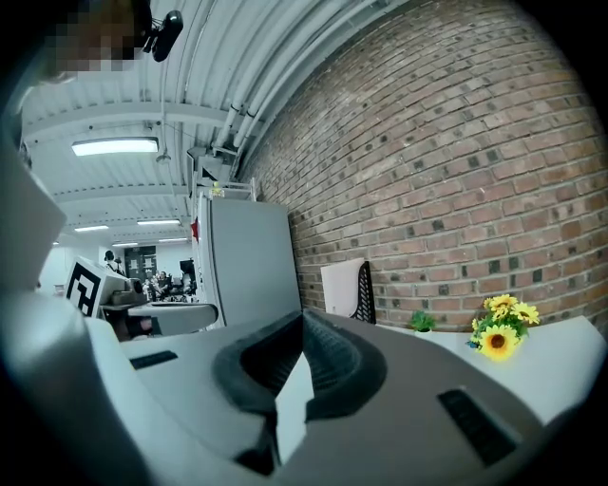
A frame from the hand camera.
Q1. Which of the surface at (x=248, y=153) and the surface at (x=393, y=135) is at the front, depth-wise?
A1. It's the surface at (x=393, y=135).

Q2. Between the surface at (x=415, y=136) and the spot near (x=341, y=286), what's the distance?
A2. I get 66.0 cm.

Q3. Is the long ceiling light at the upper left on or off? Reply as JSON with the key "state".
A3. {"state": "on"}

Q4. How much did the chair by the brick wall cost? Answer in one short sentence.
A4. The photo doesn't show what the chair cost, so I can't tell.

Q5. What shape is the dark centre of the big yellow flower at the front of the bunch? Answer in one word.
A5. Round

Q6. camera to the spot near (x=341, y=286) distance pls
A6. About 51.6 cm.

